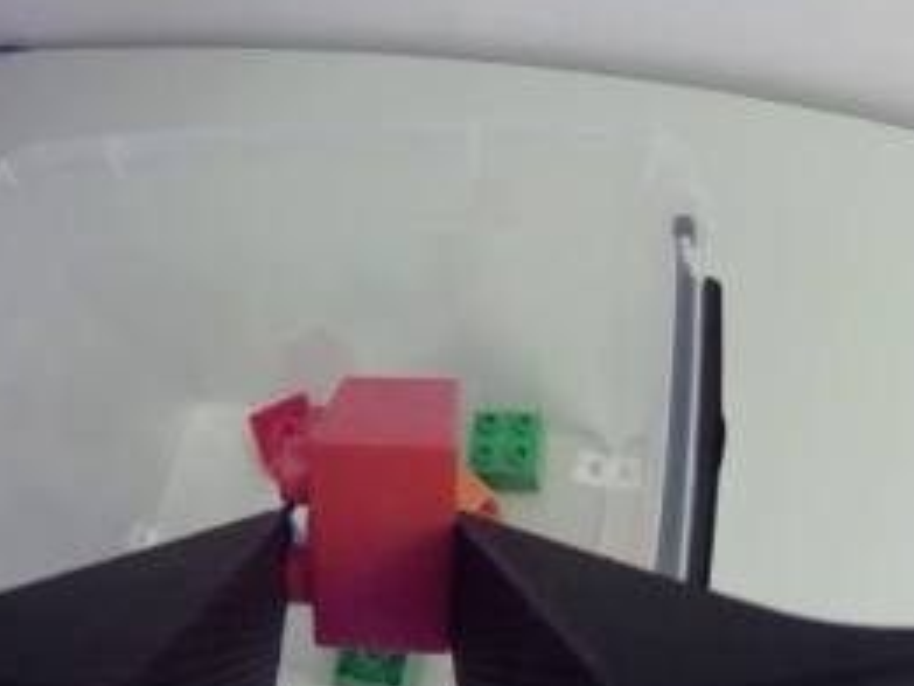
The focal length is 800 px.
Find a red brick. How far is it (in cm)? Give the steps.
Location: (383, 502)
Endpoints: (306, 514), (460, 514)
Size in pixels = 460 - 306 = 154 px
Real size ~ 2.0 cm
Distance from the camera = focal length * real size / size in pixels = 800 * 2.0 / 154 = 10.4 cm
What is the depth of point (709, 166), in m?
0.431
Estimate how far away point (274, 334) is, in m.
0.364
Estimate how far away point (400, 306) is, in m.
0.322
